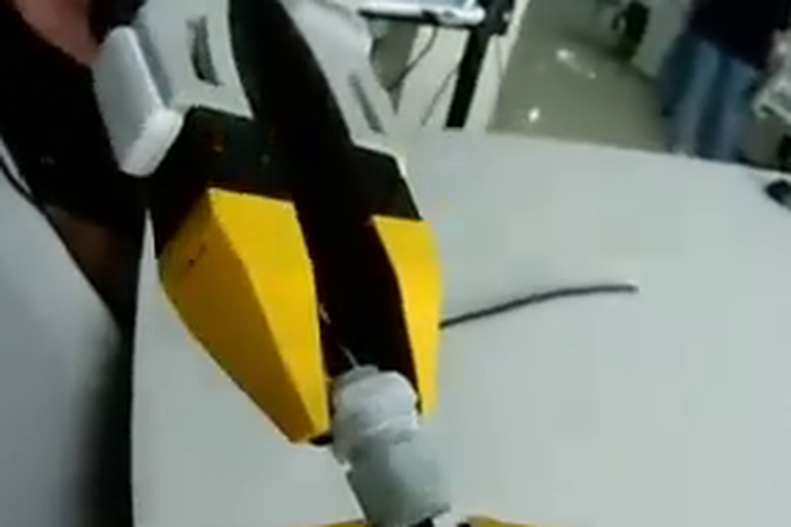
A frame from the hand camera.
Query: What's the actual width across the gland near (x=387, y=440), in cm? Leave out the unit.
Result: 1.7
Query: Where along the depth axis is the gland near (x=387, y=440), counting from the camera, in cm? Leave out the unit.
Result: 10.8
